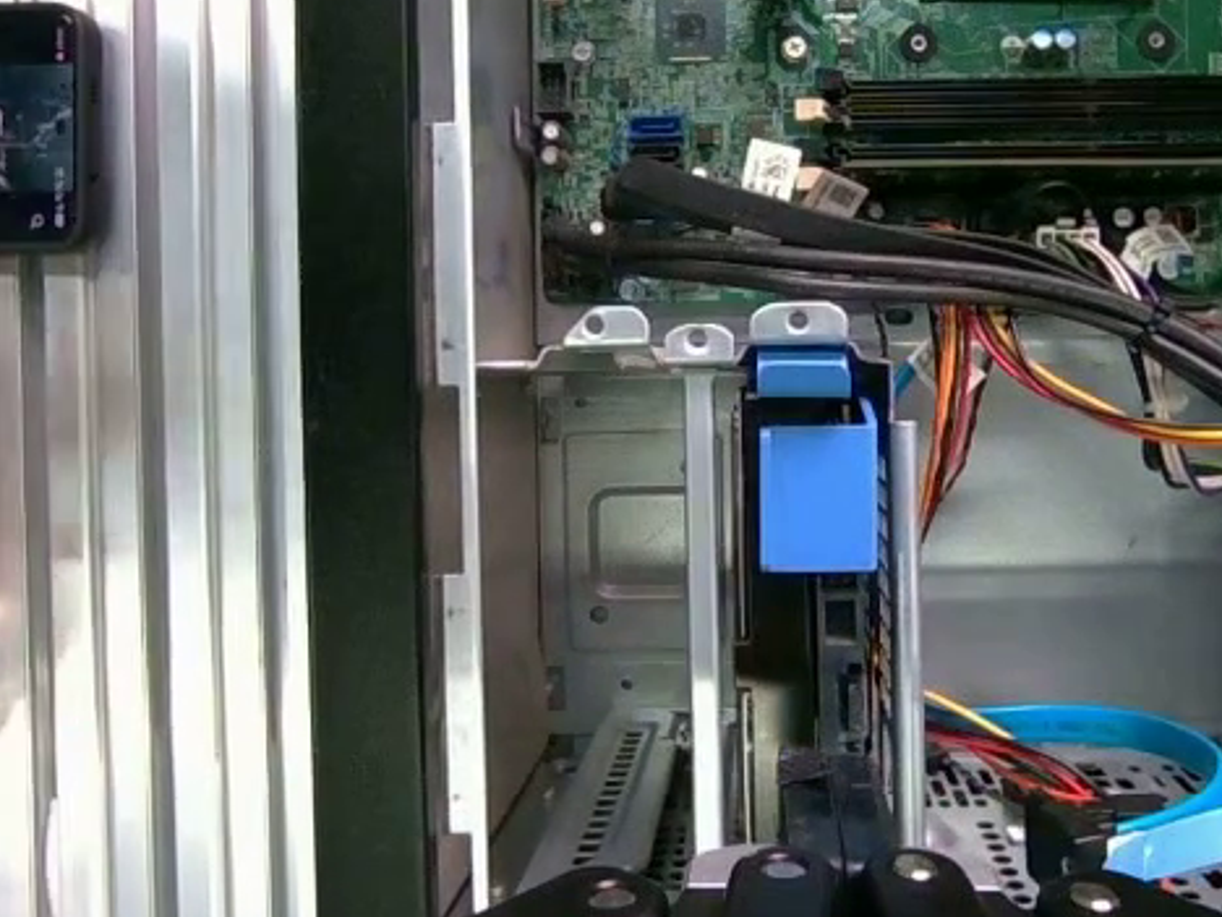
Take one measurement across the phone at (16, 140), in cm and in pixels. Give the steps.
Actual span ≈ 7.8 cm
Opposite edges: (16, 6), (16, 249)
Span in the image = 249 - 6 = 243 px
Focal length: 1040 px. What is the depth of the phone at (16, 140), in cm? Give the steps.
Distance from the camera = focal length * actual span / span in the image = 1040 * 7.8 / 243 = 33.4 cm
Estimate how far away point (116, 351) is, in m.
0.342
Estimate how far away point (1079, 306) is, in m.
0.262
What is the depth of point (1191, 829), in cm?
15.1
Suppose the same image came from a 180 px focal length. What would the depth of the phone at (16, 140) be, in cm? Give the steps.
Distance from the camera = focal length * actual span / span in the image = 180 * 7.8 / 243 = 5.8 cm
